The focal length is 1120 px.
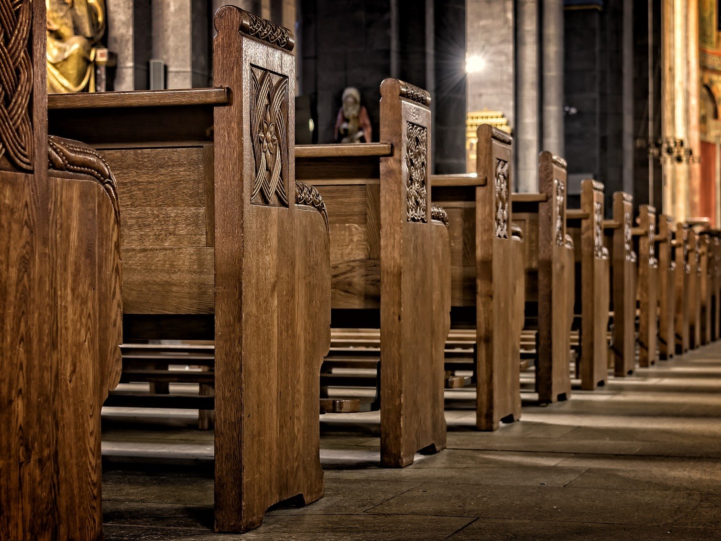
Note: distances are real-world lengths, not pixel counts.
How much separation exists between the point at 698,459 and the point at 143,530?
1880mm

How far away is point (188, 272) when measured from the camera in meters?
2.58

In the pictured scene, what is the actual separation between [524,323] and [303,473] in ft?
9.72

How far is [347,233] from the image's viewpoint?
11.4 feet

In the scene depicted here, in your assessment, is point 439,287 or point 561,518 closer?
point 561,518

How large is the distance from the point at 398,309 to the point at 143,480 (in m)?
0.88

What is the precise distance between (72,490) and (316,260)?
107 cm

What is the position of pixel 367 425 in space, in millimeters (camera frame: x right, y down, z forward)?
(30, 619, 4469)

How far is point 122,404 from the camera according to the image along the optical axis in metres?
3.46

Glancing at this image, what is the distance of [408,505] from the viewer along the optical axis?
2.72 metres

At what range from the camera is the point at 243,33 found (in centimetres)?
238

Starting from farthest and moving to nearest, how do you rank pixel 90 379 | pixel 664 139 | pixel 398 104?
pixel 664 139 → pixel 398 104 → pixel 90 379

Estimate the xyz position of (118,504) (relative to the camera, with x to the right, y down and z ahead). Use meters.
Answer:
(-0.59, 0.57, 2.74)

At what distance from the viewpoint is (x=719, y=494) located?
2883mm

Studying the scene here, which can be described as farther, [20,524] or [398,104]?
[398,104]

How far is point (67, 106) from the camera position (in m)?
2.47

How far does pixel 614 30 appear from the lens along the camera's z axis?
18.0m

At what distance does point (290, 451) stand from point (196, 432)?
169 cm

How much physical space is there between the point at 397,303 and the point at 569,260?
7.78 ft

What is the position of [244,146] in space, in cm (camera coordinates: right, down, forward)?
(-25, -26, 237)

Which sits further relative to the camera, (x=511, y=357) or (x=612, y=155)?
(x=612, y=155)

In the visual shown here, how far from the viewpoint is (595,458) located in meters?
3.52

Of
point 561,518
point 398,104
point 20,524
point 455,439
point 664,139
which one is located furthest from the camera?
point 664,139
